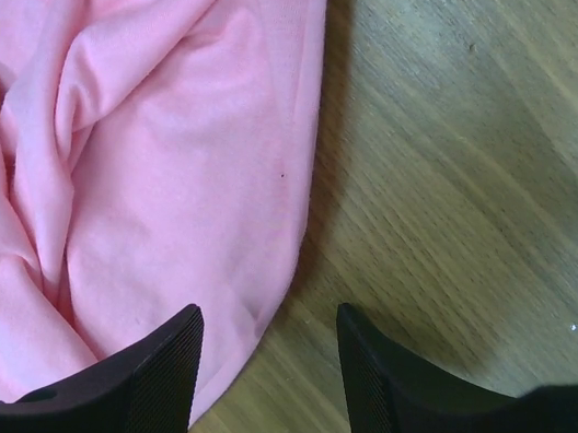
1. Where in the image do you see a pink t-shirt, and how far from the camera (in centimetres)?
(150,167), 16.6 centimetres
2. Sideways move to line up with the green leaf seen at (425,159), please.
can't see any green leaf
